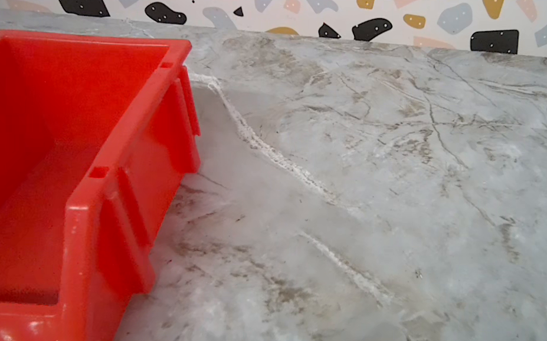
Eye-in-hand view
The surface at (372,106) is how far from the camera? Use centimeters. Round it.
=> Approximately 35 cm
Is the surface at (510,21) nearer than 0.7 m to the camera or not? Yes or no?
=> Yes
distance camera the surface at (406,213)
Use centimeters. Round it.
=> Approximately 25 cm
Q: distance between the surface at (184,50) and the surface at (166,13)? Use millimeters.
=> Approximately 290 mm
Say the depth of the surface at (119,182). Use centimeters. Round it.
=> Approximately 19 cm
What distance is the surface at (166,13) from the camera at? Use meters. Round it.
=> Approximately 0.52 m
